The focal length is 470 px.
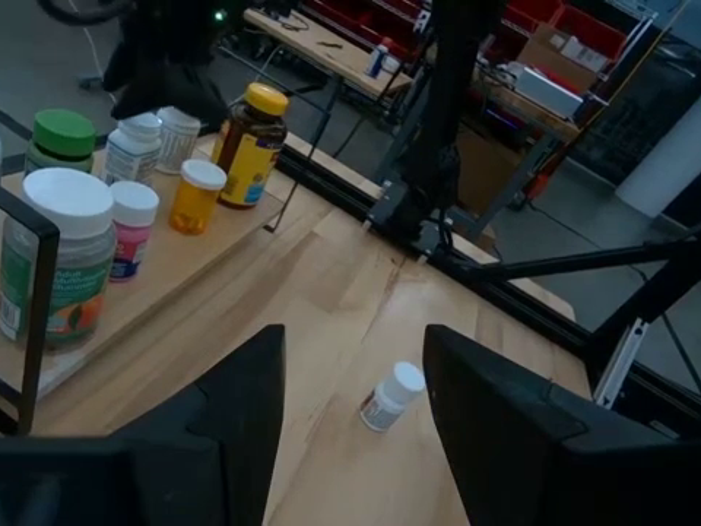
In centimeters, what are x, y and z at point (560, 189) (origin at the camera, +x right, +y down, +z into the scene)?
(215.3, -76.0, 504.1)

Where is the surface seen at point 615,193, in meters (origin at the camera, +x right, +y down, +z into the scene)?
(2.915, -0.765, 5.421)

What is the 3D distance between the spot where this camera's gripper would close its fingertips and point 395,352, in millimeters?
473

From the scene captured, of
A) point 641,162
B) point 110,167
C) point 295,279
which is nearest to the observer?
point 110,167

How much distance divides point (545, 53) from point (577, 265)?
2247 millimetres

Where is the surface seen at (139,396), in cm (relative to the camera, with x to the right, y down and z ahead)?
(-17.1, 10.8, 36.9)

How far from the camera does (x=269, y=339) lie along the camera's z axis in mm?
95

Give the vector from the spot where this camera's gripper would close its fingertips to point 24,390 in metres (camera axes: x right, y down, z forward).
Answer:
(-0.201, 0.058, 0.162)

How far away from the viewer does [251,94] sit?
0.49m

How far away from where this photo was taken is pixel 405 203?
78.6cm

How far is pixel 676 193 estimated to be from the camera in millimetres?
4979

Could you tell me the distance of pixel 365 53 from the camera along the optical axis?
2559mm

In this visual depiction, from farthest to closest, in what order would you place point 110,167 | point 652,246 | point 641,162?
point 641,162, point 652,246, point 110,167

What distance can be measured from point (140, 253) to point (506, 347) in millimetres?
537

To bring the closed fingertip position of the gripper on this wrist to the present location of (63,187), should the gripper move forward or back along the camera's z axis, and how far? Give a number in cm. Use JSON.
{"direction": "forward", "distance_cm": 15.8}

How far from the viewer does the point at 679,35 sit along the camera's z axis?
469.0 centimetres

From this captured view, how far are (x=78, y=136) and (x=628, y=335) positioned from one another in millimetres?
772

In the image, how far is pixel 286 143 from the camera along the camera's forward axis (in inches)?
33.94

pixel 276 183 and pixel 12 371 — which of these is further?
pixel 276 183

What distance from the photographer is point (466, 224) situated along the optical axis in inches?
107.02

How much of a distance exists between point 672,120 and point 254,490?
5.97 m

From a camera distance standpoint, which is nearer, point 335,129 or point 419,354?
point 419,354

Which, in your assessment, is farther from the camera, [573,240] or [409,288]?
[573,240]

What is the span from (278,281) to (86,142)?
0.891ft

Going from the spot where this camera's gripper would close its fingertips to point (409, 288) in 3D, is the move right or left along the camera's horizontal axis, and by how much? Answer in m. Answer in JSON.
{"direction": "right", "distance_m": 0.084}

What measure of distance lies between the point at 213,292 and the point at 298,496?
8.97 inches

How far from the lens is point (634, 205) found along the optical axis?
5.37m
